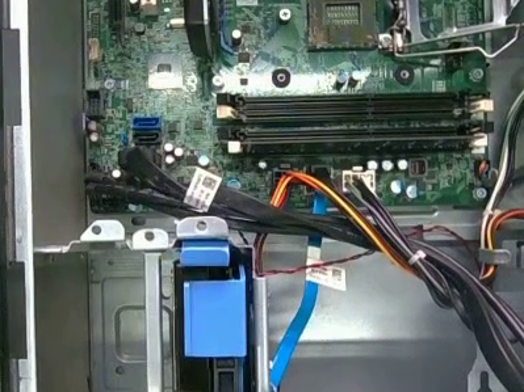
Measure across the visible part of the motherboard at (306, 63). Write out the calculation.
Actual size ≈ 24.4 cm
Edges: (87, 63), (486, 63)
Apparent size = 486 - 87 = 399 px
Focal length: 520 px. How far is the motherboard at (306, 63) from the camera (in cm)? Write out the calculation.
Depth = focal length * actual size / apparent size = 520 * 24.4 / 399 = 31.8 cm
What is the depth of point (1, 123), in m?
0.167
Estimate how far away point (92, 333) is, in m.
0.333
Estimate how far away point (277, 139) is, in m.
0.308
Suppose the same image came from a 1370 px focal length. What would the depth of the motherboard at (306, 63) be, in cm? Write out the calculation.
Depth = focal length * actual size / apparent size = 1370 * 24.4 / 399 = 83.8 cm
